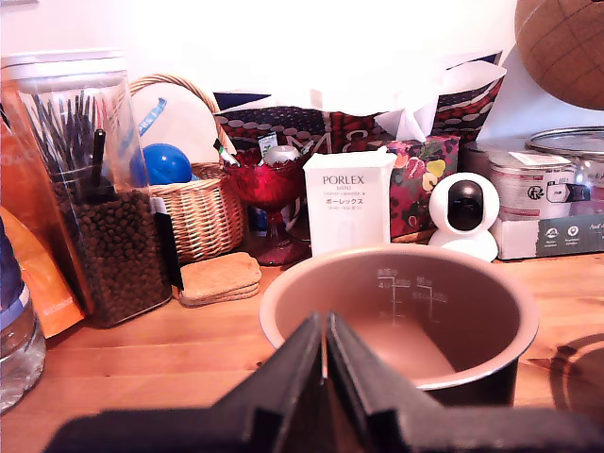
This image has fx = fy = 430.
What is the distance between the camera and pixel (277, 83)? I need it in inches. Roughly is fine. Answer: Looks like 28 inches.
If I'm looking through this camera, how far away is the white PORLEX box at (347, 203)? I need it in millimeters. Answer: It's roughly 460 millimeters from the lens.
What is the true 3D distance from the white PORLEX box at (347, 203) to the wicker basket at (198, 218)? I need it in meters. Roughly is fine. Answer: ~0.21 meters
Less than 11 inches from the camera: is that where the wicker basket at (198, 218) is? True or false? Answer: false
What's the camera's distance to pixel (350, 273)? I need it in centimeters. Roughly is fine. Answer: Roughly 34 centimeters.
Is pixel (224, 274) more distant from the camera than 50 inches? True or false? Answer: false
